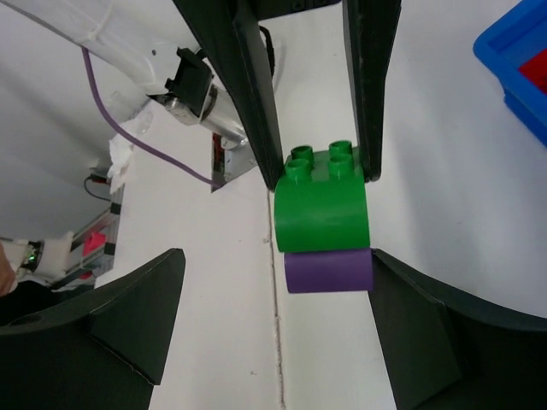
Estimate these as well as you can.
> Which is closer to the end-of-arm tool, the green brick or the blue tray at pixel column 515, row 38?
green brick
